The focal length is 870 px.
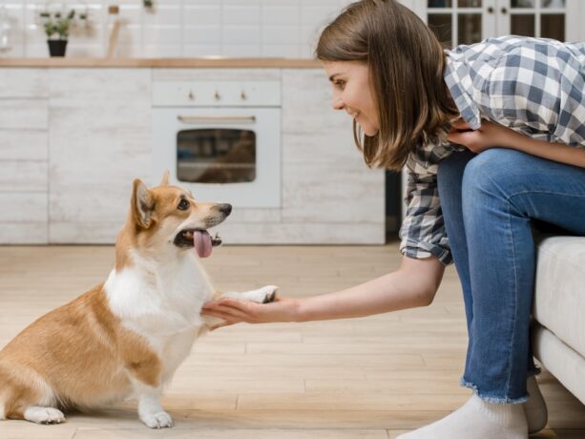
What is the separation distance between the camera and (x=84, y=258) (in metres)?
4.14

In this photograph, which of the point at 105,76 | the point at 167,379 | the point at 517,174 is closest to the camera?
the point at 517,174

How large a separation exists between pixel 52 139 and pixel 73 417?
3.04 m

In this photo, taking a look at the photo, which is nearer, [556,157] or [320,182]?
[556,157]

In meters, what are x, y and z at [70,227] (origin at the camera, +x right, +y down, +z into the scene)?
(-1.18, 0.04, 4.64)

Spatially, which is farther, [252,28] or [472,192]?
[252,28]

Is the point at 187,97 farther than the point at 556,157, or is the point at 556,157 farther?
the point at 187,97

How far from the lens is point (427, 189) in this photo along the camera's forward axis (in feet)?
5.71

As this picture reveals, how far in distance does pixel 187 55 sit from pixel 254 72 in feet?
2.54

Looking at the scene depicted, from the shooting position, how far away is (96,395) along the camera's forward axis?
1.75 meters

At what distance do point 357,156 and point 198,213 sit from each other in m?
2.96

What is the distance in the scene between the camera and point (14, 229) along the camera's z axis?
4640mm

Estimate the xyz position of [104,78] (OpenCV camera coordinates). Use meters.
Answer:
(-0.98, -0.74, 4.55)

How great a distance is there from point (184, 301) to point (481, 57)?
28.7 inches

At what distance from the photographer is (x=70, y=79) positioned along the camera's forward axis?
4538 millimetres

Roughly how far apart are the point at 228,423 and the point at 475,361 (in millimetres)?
540

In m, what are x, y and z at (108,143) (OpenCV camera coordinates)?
(-0.97, -0.40, 4.59)

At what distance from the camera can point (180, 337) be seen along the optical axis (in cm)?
171

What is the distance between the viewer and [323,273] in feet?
12.1

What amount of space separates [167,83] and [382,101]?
3.21m

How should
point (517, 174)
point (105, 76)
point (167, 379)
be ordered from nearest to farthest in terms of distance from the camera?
point (517, 174) < point (167, 379) < point (105, 76)

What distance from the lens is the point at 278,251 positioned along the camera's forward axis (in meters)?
4.41

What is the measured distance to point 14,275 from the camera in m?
3.60
